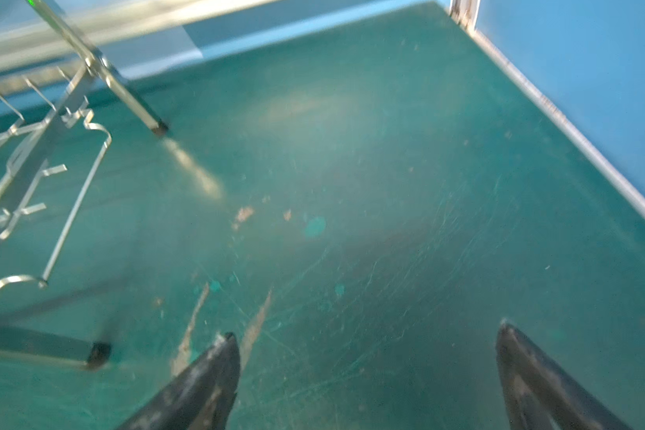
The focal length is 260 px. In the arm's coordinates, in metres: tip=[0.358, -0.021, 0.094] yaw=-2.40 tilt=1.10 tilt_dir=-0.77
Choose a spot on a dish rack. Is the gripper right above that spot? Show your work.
Dish rack: pixel (94, 63)
Going straight down, the gripper lands at: (376, 373)
Offset right in the image ≈ -0.246 m
Offset up in the image ≈ 0.216 m
Image right, in the arm's axes = (cos(yaw), sin(yaw)) = (cos(-2.40), sin(-2.40)) = (-0.737, -0.675)
Image up, in the arm's axes = (-sin(yaw), cos(yaw)) = (0.675, -0.737)
Move = offset right · image right + offset up · image up = -0.246 · (-0.737, -0.675) + 0.216 · (0.675, -0.737) = (0.327, 0.007) m
Target = tip + move = (0.358, -0.021) + (0.327, 0.007) = (0.685, -0.014) m
Length of the move = √(0.327² + 0.007²) = 0.327 m
Lined up (within 0.02 m)? 0.327 ≥ 0.02, so no
